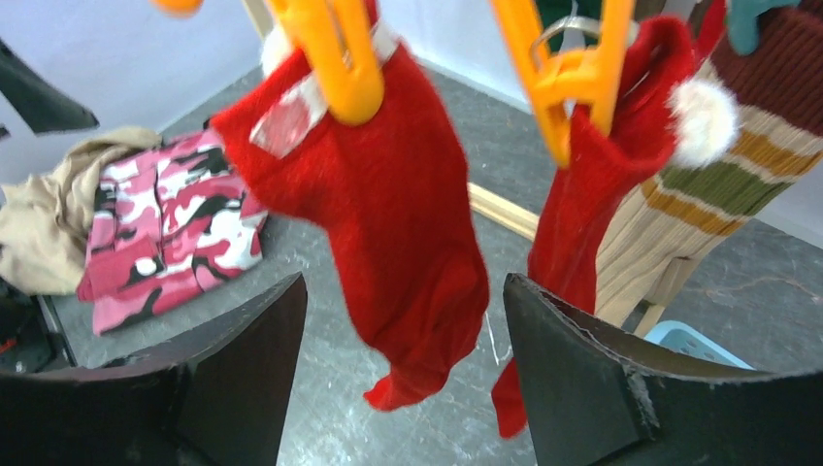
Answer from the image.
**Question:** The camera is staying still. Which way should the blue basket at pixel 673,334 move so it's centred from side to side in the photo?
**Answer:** Left

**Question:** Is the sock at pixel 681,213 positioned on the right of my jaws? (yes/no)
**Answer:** Yes

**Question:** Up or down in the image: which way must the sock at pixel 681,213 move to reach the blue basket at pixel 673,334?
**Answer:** Down

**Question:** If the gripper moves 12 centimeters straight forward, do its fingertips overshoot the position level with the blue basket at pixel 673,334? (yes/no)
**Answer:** Yes

